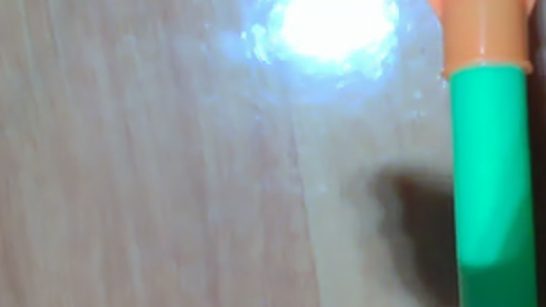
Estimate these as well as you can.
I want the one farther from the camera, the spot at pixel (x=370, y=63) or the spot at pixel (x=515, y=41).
the spot at pixel (x=370, y=63)
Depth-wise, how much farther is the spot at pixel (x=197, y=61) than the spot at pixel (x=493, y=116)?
~0.085 metres
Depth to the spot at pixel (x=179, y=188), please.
~0.277 metres
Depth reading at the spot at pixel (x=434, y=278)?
~0.265 metres
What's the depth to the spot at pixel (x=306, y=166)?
~0.266 metres
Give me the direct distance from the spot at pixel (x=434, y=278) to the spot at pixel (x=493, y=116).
~0.097 metres
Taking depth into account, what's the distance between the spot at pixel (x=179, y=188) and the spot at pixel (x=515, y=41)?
~0.130 metres
